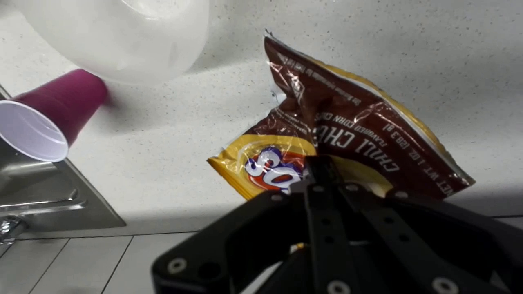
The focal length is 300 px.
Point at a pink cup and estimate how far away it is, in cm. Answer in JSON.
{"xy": [46, 114], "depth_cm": 34.0}
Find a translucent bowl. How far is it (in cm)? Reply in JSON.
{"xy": [133, 40], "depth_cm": 36.7}
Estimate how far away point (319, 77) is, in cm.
15.2
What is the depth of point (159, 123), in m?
0.48
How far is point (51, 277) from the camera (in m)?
0.69
